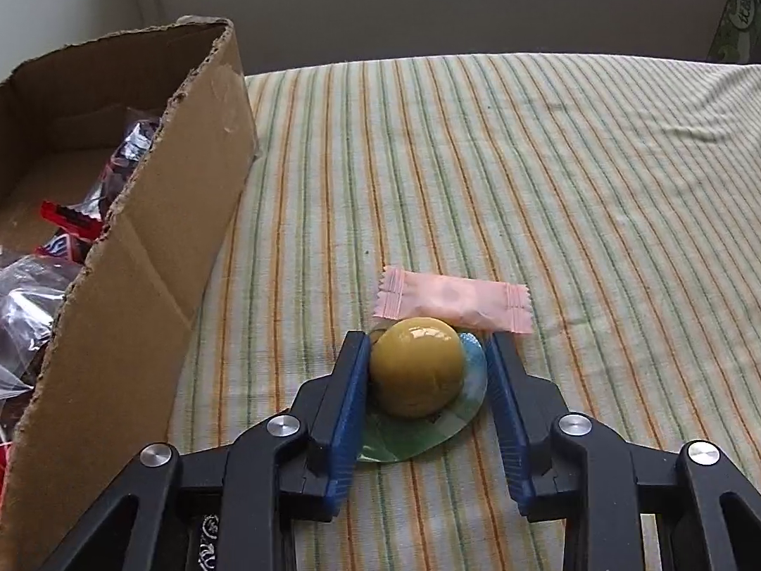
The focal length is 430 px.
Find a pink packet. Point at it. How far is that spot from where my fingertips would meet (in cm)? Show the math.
Where the fingertips would meet: pixel (427, 345), depth ≈ 13.1 cm
Pink packet: pixel (462, 303), depth ≈ 13.6 cm
Ahead = object depth - fingertip depth = 13.6 - 13.1 = 0.5 cm
Right of the fingertips ≈ 1.1 cm
Down from the fingertips ≈ -1.2 cm
Total distance = √(ahead² + right² + down²) = √(0.5² + 1.1² + (-1.2)²) = 1.7 cm
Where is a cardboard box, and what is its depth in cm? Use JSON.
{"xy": [212, 137], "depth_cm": 13.3}
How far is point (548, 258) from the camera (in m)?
0.157
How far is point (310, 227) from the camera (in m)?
0.160
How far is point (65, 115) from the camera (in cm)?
17.2
